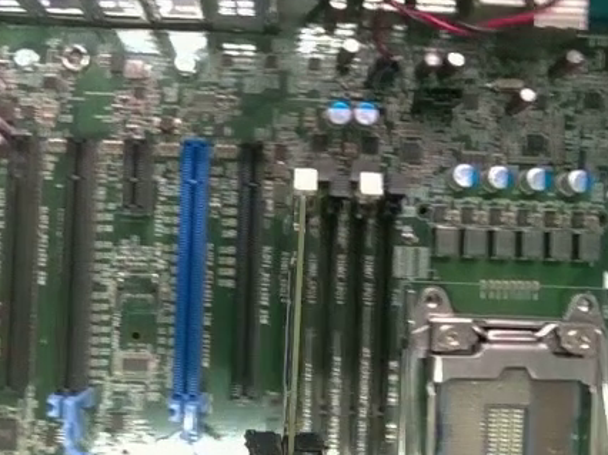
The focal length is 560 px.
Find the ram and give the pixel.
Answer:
[297,320]

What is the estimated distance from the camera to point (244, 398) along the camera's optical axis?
19.7cm

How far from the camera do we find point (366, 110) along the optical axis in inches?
7.84

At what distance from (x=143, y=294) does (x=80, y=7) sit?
10.2cm

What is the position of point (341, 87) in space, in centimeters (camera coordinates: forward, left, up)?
(20.8, -1.3, 5.1)

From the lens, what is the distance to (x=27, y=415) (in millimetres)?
192

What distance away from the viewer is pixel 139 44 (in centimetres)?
20.2

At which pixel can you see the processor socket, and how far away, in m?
[510, 421], 0.205 m

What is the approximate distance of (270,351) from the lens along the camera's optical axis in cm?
20.1

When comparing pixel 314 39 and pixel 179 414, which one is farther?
pixel 314 39

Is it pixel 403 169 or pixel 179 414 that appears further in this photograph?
pixel 403 169

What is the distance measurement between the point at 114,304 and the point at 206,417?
5.2 centimetres

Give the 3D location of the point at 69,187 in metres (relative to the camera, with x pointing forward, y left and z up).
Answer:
(0.193, 0.083, 0.014)

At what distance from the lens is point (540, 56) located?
212mm

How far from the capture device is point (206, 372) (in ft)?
0.651

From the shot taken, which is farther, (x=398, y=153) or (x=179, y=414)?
(x=398, y=153)

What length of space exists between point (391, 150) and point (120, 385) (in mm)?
130

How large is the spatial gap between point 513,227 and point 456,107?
48mm

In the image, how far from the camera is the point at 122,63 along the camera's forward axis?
0.201 metres
